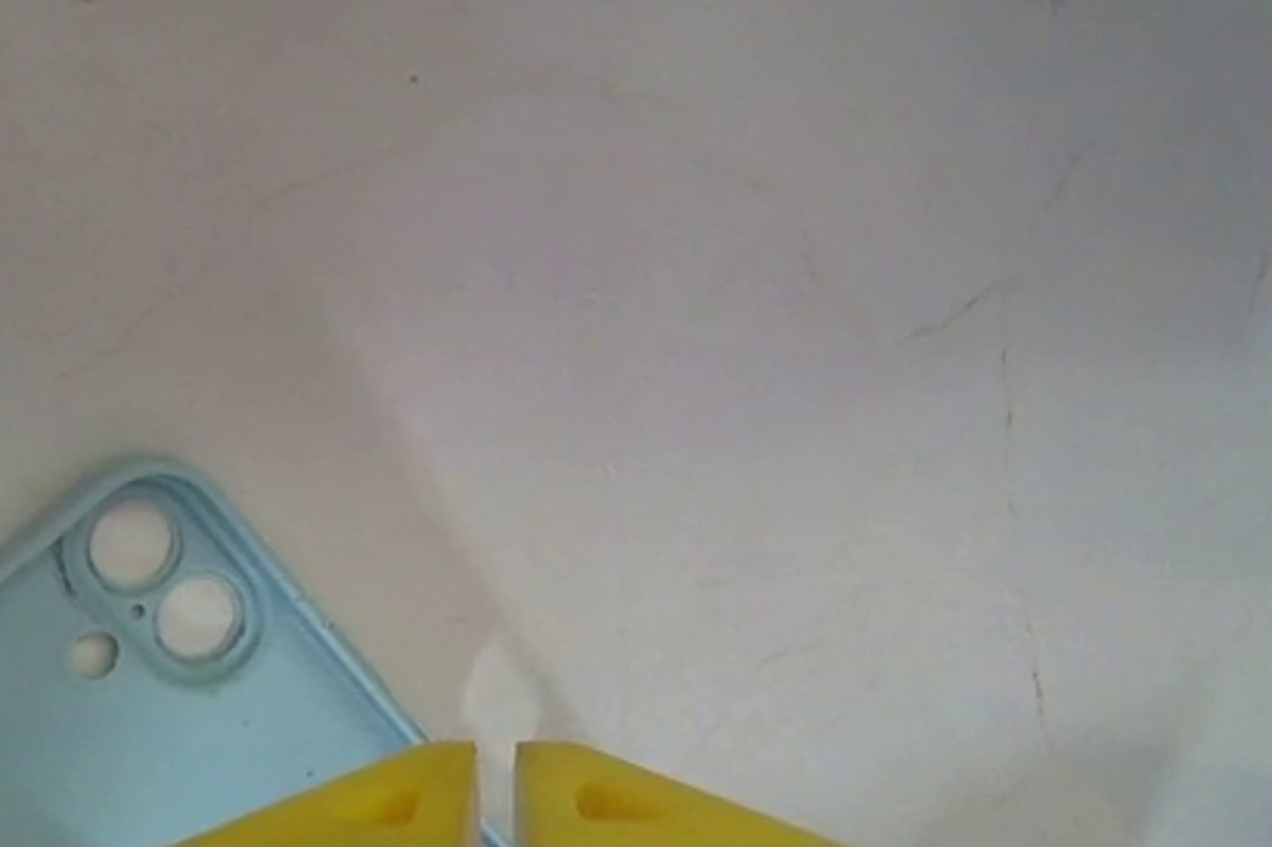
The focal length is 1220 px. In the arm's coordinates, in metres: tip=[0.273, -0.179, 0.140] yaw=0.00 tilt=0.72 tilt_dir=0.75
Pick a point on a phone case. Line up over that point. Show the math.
Phone case: pixel (72, 708)
Where the gripper would land: (85, 581)
Gap right in the picture ~ -0.002 m
Gap up in the picture ~ -0.021 m
Picture right, in the arm's axes = (cos(yaw), sin(yaw)) = (cos(0.00), sin(0.00)) = (1.000, 0.000)
Picture up, in the arm's axes = (-sin(yaw), cos(yaw)) = (0.000, 1.000)
Move = gap right * picture right + gap up * picture up = -0.002 * (1.000, 0.000) + (-0.021) * (0.000, 1.000) = (-0.002, -0.021) m
New position = tip + move = (0.273, -0.179) + (-0.002, -0.021) = (0.271, -0.200) m
Length of the move = sqrt((-0.002)**2 + (-0.021)**2) = 0.021 m
Lined up to begin with (within 0.02 m)? 0.021 >= 0.02, so no
